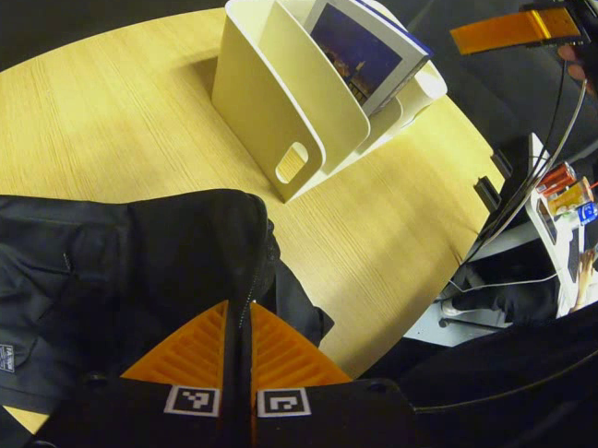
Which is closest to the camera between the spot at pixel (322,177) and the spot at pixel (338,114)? The spot at pixel (338,114).
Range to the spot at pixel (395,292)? 44.8 cm.
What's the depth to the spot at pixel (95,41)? 37.1 cm.
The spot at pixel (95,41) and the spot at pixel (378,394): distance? 68.9 cm.
